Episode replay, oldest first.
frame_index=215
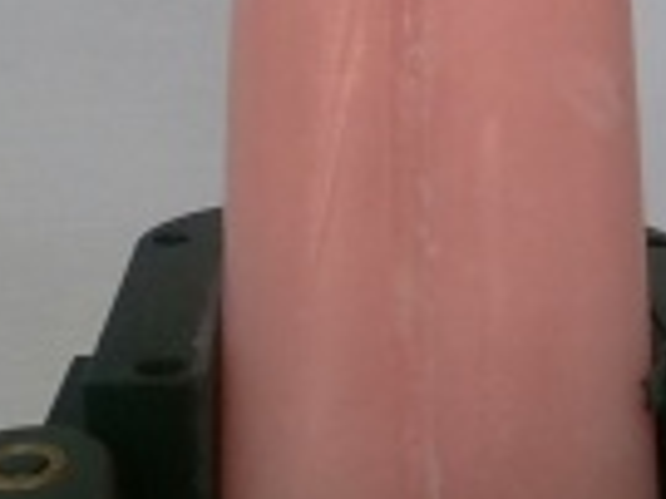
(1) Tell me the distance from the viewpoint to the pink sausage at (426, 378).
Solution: 0.068 meters
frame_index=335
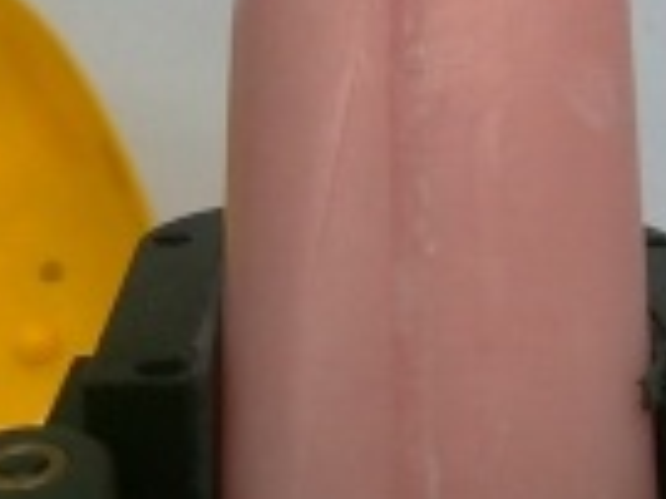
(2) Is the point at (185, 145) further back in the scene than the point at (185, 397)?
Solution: yes
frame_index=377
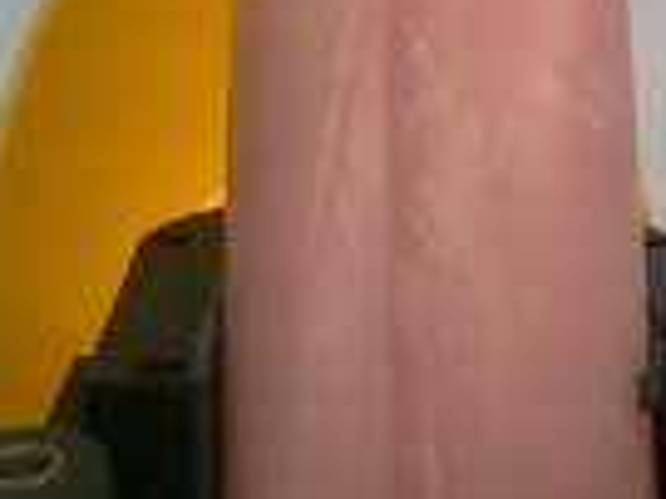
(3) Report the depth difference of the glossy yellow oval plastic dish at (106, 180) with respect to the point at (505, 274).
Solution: 0.063 meters
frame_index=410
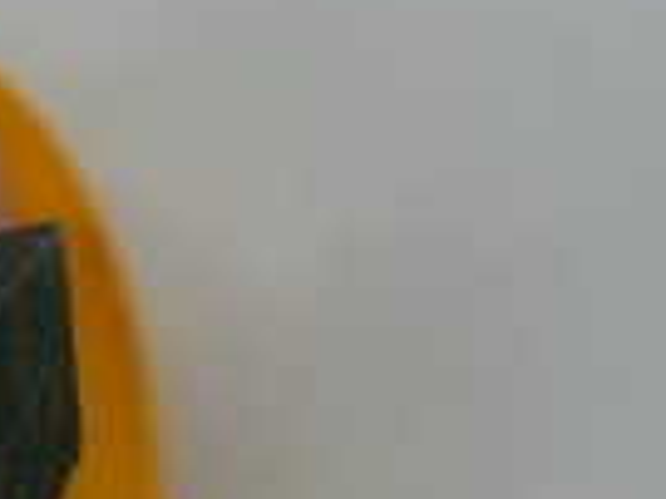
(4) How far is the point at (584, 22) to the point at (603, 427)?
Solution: 0.105 meters
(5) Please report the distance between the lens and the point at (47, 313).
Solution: 0.101 meters
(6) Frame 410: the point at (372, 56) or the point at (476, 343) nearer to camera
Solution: the point at (476, 343)
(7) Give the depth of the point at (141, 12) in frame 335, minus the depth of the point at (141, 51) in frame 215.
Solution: 0.061 meters
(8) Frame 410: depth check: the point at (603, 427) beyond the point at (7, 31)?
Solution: no
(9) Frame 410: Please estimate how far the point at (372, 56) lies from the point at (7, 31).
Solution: 0.084 meters
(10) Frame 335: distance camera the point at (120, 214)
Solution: 0.183 meters
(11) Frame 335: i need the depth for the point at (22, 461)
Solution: 0.072 meters
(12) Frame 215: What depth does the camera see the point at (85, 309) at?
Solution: 0.157 meters
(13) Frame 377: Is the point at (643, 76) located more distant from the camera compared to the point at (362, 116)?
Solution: yes
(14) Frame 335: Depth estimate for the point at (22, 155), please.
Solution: 0.187 meters
